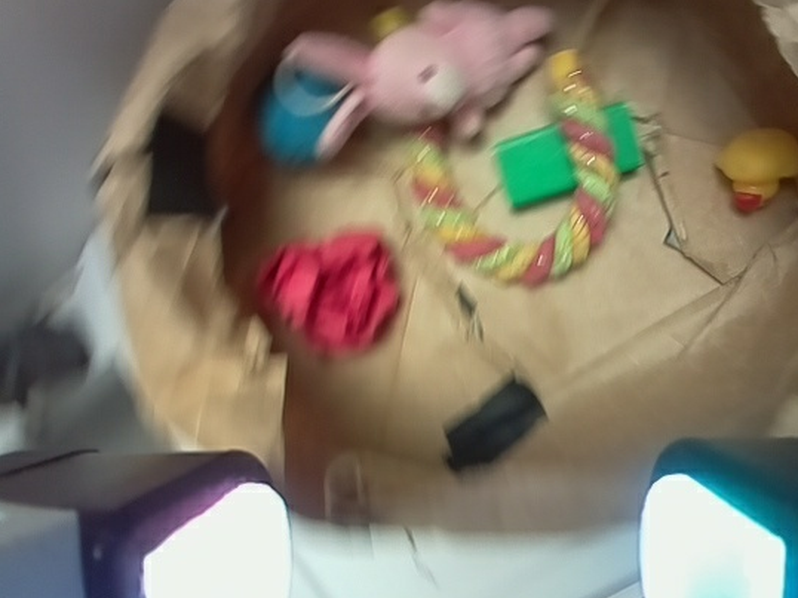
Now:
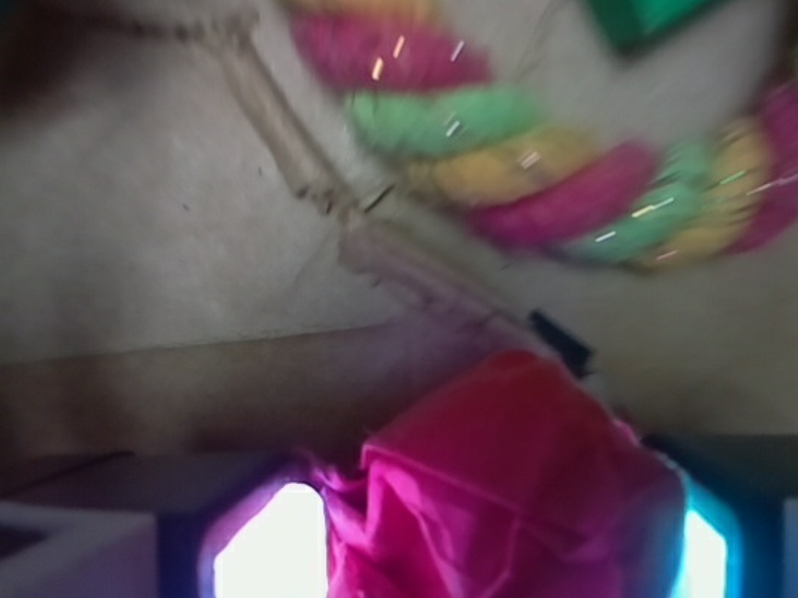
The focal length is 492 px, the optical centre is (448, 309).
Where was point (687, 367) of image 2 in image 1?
[514, 328]
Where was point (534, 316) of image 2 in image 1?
[459, 287]
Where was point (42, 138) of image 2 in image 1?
[320, 186]
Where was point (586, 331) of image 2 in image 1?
[478, 302]
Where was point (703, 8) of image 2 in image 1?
[547, 200]
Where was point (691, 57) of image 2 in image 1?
[538, 216]
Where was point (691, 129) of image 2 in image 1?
[533, 241]
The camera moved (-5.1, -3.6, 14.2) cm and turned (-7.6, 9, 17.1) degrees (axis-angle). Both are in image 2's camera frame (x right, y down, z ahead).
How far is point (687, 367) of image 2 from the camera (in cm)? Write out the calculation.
In image 1: (514, 328)
Lens distortion: small
Without the rotation = (514, 328) rotated by (7.6, -9, -17.1) degrees = (430, 255)
Shift in x = 430 - 687 = -257 px
Pixels from centre = 430 - 448 = -18 px
Depth = (focal length · move right - pixels from centre · move ahead) / shift = (492 · (-5.1) - (-18) · 14.2) / (-257) = (-2509.2 - (-255.6)) / (-257) = -2253.6 / (-257) = 8.8 cm
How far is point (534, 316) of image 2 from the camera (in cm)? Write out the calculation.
In image 1: (459, 287)
Lens distortion: small
Without the rotation = (459, 287) rotated by (7.6, -9, -17.1) degrees = (365, 230)
Shift in x = 365 - 534 = -169 px
Pixels from centre = 365 - 448 = -83 px
Depth = (focal length · move right - pixels from centre · move ahead) / shift = (492 · (-5.1) - (-83) · 14.2) / (-169) = (-2509.2 - (-1178.6)) / (-169) = -1330.6 / (-169) = 7.9 cm
